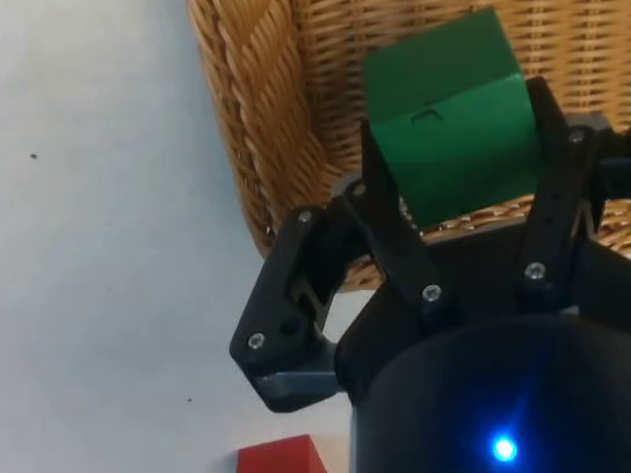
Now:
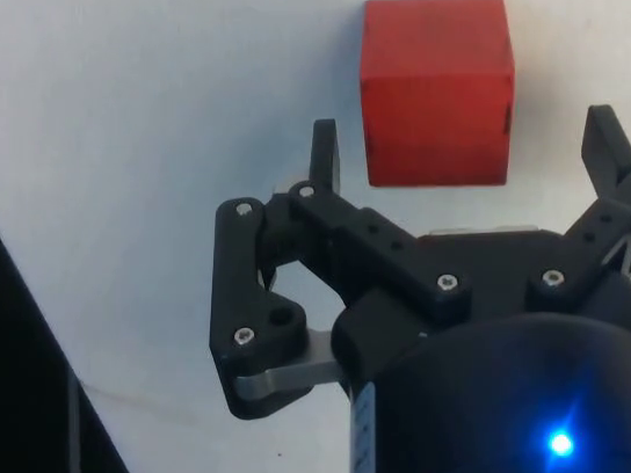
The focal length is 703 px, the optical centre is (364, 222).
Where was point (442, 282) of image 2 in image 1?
moved
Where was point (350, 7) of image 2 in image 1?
[230, 452]
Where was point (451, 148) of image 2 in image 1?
out of view
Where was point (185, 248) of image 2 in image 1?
out of view
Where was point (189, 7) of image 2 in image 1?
[143, 469]
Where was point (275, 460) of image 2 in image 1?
out of view
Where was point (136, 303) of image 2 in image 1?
out of view
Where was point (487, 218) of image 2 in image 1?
out of view
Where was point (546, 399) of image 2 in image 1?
on the gripper
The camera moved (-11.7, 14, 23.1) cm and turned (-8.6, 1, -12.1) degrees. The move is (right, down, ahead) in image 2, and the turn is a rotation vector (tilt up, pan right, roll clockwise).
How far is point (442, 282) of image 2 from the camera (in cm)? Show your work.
Match in image 1: it moved, so can't triangulate
Depth by eye ≈ 13.7 cm
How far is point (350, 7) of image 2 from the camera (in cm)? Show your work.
Match in image 1: (230, 452)
Lens distortion: small
Corrected for the turn = (230, 452) rotated by (8.6, -1, 12.1) degrees = (189, 308)
Shift in y = 308 − 7 = 301 px
Pixels from centre = 308 − 222 = 86 px
Depth = (focal length × move down − pixels from centre × move ahead) ÷ shift = (703 × 14 − 86 × 23.1) ÷ 301 = (9842 − 1986.6) ÷ 301 = 7855.4 ÷ 301 = 26.1 cm
